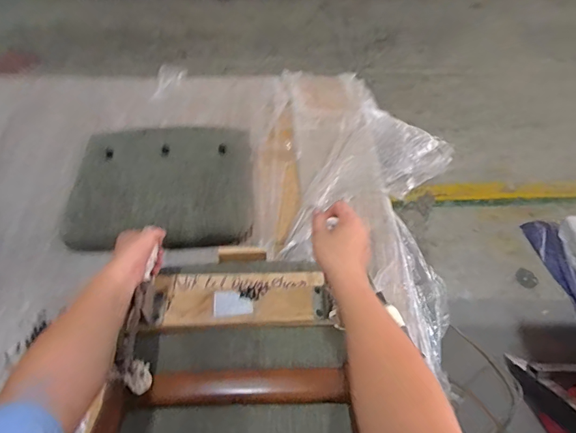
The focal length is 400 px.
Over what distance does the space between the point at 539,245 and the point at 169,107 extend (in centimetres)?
173.9

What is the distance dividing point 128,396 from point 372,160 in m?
0.83

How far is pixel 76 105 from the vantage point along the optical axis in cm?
123.2

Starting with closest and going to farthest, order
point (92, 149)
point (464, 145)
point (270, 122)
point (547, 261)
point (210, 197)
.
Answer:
point (210, 197), point (92, 149), point (270, 122), point (547, 261), point (464, 145)

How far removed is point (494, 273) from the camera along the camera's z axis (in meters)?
1.78

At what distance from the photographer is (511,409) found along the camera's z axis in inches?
51.59

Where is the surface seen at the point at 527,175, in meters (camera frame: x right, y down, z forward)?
(1.401, -0.242, 2.347)

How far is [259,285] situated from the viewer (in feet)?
2.52

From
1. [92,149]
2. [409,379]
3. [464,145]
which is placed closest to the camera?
[409,379]

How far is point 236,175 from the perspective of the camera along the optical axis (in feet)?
3.40

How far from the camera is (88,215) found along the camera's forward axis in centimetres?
98.1

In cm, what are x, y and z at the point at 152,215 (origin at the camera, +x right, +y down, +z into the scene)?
(-31.6, -0.2, 93.3)

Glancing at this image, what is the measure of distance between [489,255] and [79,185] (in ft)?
5.61

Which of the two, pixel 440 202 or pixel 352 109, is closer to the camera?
pixel 352 109

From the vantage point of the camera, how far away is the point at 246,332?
724 mm

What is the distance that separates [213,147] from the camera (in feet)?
3.52

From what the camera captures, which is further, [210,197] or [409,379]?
[210,197]

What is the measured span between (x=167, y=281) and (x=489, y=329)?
53.63 inches

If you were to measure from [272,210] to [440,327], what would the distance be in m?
0.47

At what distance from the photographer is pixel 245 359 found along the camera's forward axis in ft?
2.31

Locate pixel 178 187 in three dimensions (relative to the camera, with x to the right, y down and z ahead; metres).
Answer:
(-0.265, -0.070, 0.970)

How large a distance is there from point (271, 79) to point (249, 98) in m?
0.11

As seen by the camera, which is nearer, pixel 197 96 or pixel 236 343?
pixel 236 343
